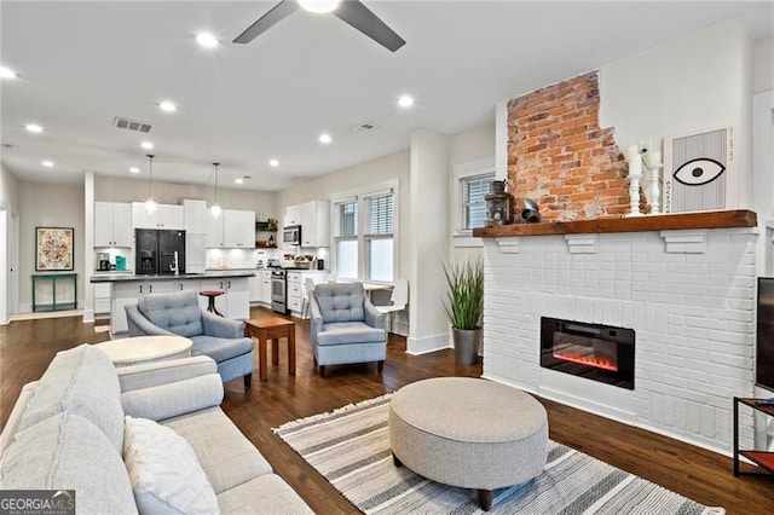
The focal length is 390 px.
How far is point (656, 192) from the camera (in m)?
2.928
